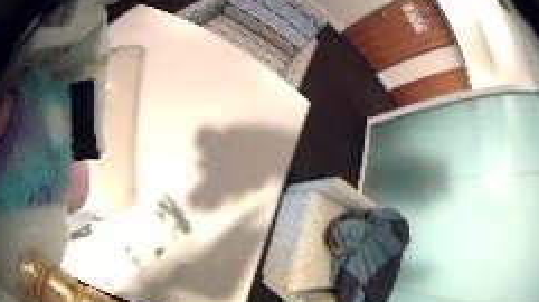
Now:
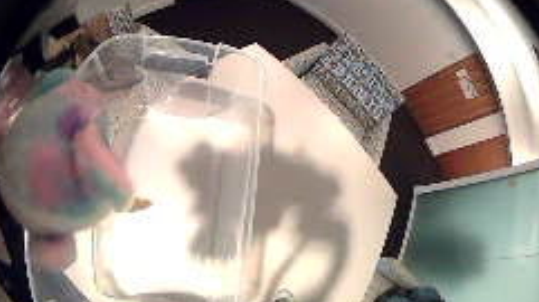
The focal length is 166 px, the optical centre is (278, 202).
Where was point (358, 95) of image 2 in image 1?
[275, 25]
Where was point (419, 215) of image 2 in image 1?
[375, 145]
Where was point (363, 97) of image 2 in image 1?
[280, 26]
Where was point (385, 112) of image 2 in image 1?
[308, 39]
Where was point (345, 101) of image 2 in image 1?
[261, 32]
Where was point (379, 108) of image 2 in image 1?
[300, 35]
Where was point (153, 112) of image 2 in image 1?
out of view
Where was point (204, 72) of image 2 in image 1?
out of view
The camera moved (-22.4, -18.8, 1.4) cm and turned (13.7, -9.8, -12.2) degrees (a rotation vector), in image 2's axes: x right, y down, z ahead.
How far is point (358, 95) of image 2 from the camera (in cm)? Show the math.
Same point in image 1: (275, 25)
Lens distortion: too large to triangulate
Depth by eye ≈ 103.1 cm
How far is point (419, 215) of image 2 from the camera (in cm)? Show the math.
Same point in image 1: (375, 145)
Lens distortion: too large to triangulate
Depth by eye ≈ 200.9 cm
